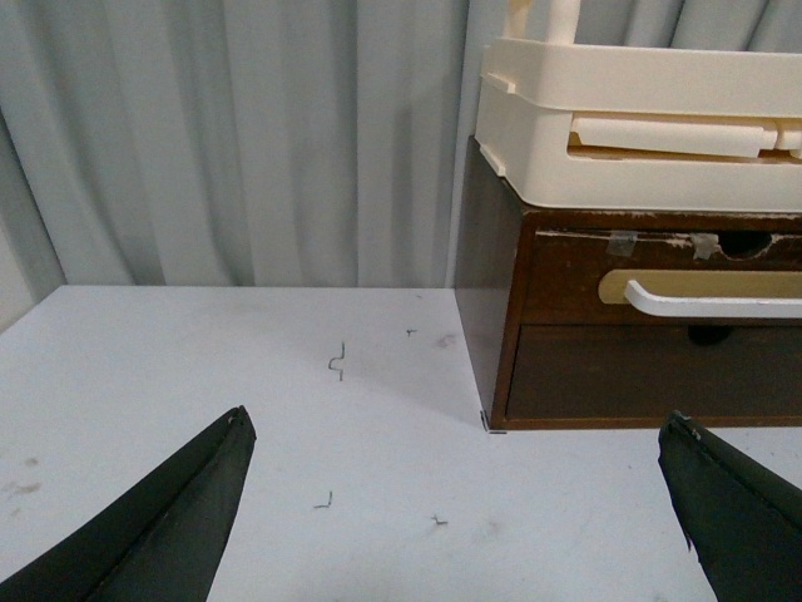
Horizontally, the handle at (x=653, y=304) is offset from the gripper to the right.
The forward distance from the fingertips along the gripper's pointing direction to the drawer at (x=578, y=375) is 10.5 inches.
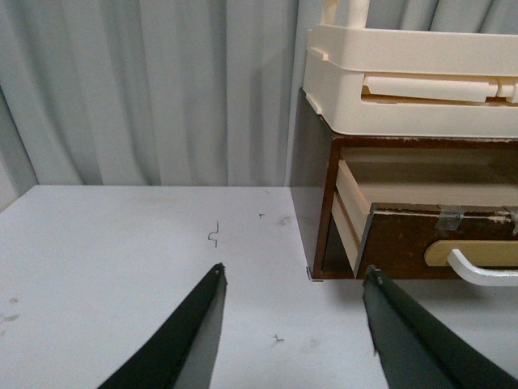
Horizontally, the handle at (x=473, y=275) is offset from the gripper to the right.
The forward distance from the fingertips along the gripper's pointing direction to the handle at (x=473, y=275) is 4.4 inches.
